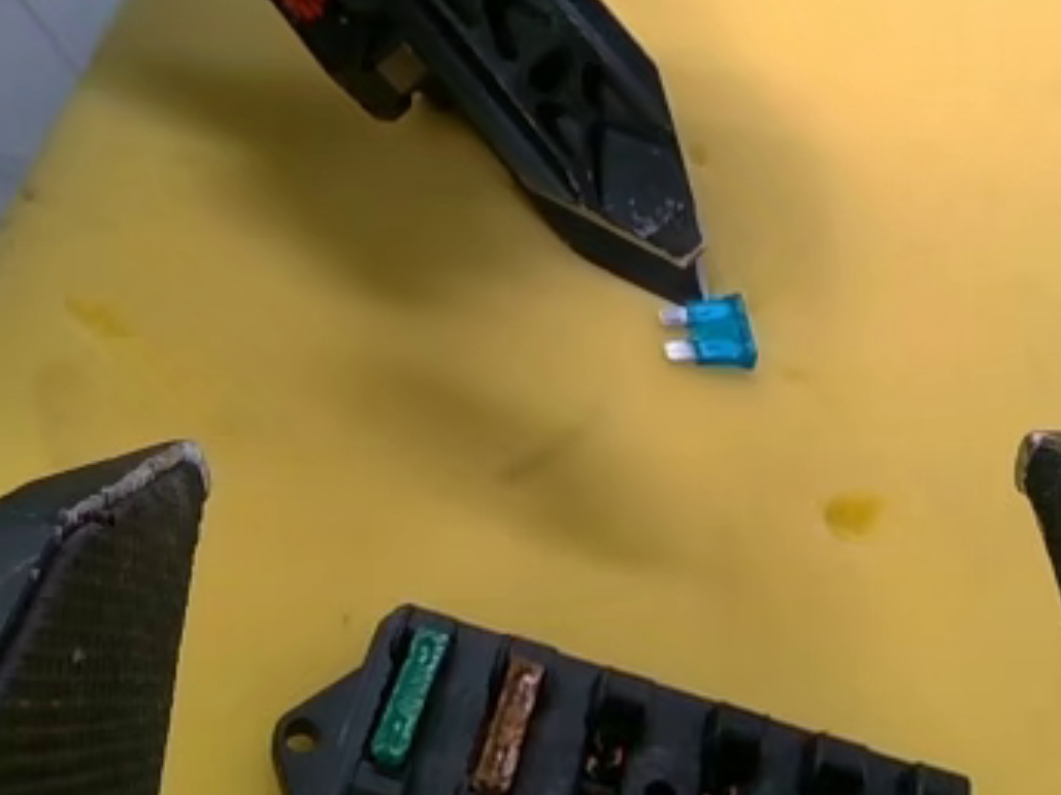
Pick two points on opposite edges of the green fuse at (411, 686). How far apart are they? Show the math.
Actual size ~ 2.1 cm
Endpoints: (382, 769), (432, 629)
Size in the image = sqrt((432 - 382)**2 + (769 - 629)**2) = 149 px
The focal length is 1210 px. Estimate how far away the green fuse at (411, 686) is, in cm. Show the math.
Distance = focal length * actual size / size in the image = 1210 * 2.1 / 149 = 17.1 cm
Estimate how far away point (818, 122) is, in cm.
31.0
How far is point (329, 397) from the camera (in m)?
0.233
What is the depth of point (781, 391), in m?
0.252
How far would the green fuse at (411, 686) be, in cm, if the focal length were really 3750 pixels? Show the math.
Distance = focal length * actual size / size in the image = 3750 * 2.1 / 149 = 52.9 cm
